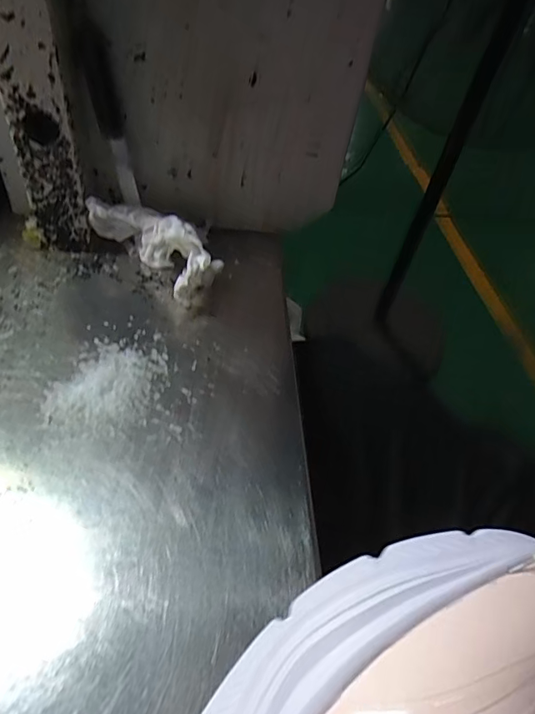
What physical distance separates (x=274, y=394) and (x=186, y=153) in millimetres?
201

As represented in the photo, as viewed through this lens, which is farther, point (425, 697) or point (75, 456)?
point (75, 456)

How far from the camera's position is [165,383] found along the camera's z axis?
0.301m

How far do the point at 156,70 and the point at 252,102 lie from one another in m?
0.068

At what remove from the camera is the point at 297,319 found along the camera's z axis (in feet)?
3.404

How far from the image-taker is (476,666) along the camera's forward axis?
110 millimetres

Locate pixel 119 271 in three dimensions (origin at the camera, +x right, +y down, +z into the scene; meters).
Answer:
(-0.115, -0.067, 0.366)

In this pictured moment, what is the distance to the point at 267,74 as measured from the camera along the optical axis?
325mm

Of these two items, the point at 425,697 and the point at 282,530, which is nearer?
the point at 425,697

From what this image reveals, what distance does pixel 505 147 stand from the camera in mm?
967

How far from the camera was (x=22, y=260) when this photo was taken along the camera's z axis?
358 millimetres

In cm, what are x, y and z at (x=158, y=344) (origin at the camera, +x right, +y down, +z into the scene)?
(-7.4, -0.8, 32.0)

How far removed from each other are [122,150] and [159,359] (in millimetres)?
159

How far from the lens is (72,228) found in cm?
36.0

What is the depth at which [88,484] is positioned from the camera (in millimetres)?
248

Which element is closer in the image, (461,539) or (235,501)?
(461,539)

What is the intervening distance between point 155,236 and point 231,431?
16.5 cm

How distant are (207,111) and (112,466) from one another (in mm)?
256

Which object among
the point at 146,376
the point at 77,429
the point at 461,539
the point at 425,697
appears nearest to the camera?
the point at 425,697

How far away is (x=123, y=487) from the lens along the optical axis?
9.81 inches

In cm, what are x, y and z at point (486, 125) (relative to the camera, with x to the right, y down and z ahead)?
(41.6, -44.0, 89.1)

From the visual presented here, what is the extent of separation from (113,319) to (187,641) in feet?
0.681

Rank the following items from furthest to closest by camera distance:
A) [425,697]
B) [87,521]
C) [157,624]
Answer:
1. [87,521]
2. [157,624]
3. [425,697]
